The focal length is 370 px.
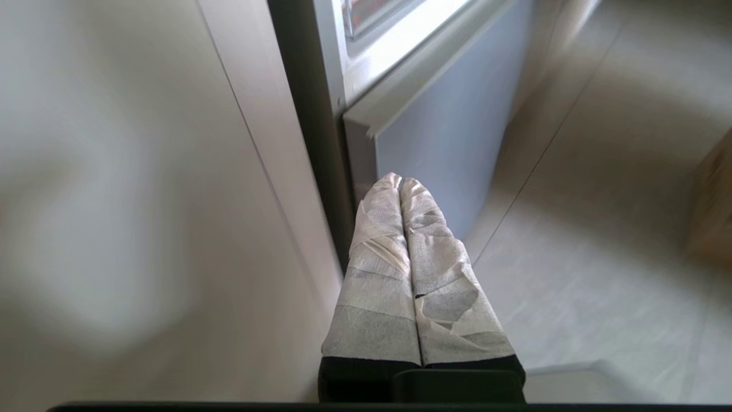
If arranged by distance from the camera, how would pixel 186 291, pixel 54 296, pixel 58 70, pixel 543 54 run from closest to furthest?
1. pixel 58 70
2. pixel 54 296
3. pixel 186 291
4. pixel 543 54

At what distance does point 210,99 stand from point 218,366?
0.371m

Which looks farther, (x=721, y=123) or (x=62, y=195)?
(x=721, y=123)

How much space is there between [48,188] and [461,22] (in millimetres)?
533

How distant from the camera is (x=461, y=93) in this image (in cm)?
59.4

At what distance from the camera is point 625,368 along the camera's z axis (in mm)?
964

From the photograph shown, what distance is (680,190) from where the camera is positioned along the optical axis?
126.8 cm

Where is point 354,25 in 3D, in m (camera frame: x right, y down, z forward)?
(-0.012, -0.212, 0.427)

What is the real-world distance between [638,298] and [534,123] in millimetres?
753

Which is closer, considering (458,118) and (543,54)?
(458,118)

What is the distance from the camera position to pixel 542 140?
144.1 centimetres

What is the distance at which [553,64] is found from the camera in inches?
64.28

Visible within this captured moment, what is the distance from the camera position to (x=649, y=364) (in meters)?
0.965

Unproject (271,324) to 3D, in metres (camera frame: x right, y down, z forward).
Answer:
(-0.131, 0.161, 0.520)

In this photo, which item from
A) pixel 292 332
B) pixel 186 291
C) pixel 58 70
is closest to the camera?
pixel 58 70

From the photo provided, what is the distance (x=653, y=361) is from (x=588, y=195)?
1.796ft

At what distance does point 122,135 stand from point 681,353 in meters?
1.311

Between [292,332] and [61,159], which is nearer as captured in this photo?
[61,159]

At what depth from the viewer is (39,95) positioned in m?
0.207

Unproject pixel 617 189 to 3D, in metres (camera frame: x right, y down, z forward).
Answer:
(0.880, -0.073, 1.287)

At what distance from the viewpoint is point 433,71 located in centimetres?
49.4

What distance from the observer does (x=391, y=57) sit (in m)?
0.496

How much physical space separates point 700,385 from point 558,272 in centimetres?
41.5
